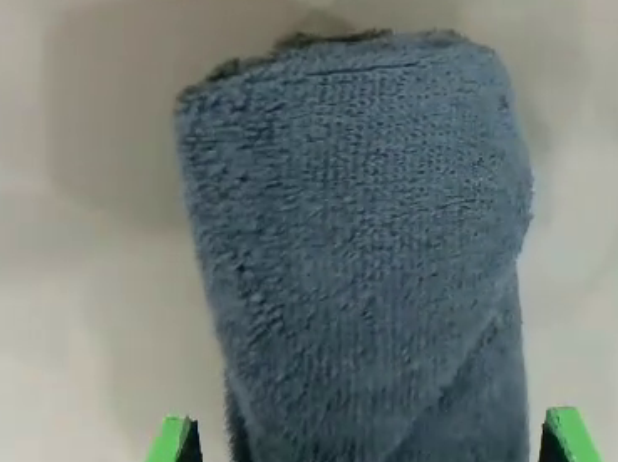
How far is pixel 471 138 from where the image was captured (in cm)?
11.4

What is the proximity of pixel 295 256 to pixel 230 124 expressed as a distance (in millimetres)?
28

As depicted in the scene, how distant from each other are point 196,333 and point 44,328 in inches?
1.95

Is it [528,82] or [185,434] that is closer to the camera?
[185,434]

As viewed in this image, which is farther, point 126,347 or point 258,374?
point 126,347

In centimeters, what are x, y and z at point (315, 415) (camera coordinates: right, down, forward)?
(0.1, 3.8, 12.1)

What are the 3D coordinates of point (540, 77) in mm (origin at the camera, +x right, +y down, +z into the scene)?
(67, -46, 167)

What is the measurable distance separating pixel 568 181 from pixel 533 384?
0.070 metres

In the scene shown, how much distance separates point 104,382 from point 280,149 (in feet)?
0.376

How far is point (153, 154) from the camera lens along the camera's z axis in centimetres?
17.1

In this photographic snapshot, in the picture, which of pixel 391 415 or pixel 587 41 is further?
pixel 587 41

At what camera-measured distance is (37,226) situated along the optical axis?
6.76 inches

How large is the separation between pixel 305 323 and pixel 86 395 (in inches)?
4.17

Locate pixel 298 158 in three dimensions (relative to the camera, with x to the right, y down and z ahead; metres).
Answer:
(-0.002, -0.013, 0.111)

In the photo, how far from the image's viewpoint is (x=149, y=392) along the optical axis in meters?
0.188

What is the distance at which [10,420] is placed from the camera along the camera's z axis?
0.605 feet

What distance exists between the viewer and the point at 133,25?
0.162 m

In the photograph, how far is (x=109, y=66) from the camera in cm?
16.4

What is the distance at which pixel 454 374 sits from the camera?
119mm

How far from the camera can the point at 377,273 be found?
0.377 ft

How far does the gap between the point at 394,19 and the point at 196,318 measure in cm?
10.7
